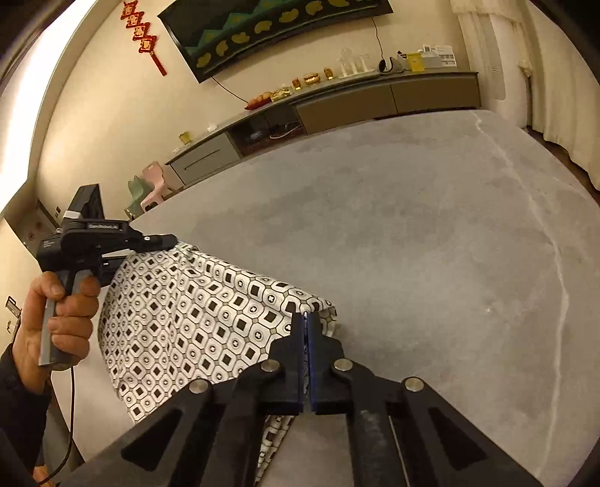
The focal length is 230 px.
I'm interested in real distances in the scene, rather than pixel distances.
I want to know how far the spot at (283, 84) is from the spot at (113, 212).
3.35 m

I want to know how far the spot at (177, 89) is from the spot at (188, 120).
0.39 m

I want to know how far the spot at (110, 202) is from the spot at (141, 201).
1.09 m

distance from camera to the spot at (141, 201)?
2.37 m

